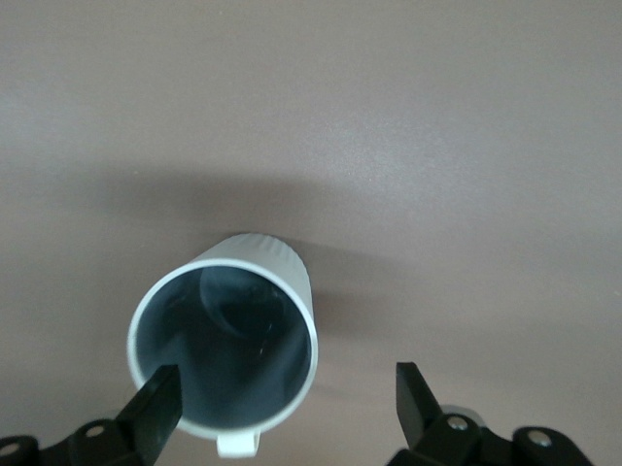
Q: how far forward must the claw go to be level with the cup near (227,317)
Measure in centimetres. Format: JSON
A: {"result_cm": 8.1}
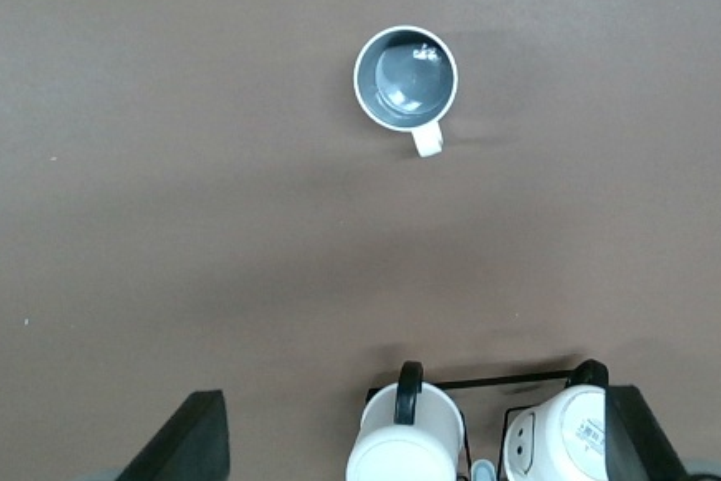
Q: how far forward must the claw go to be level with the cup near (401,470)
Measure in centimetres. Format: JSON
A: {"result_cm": 31.2}
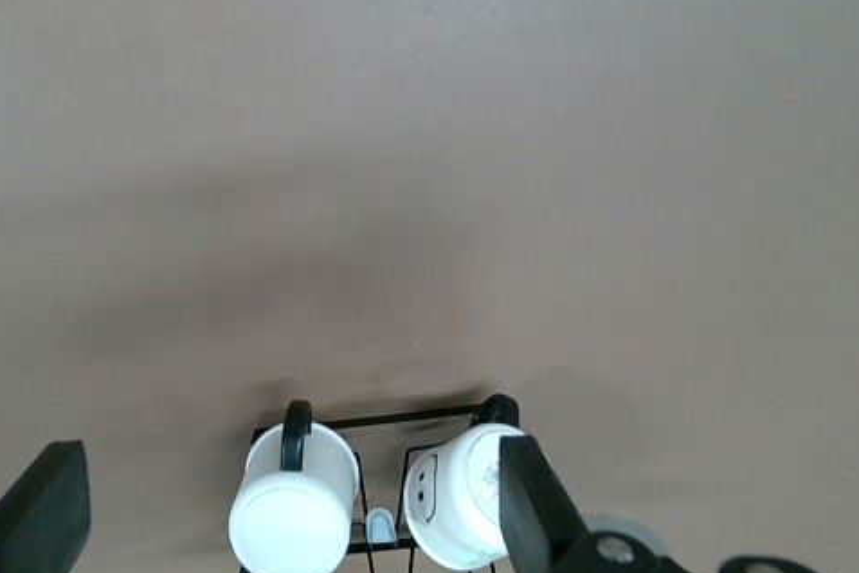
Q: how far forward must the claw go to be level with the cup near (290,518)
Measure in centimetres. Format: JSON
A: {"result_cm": 30.4}
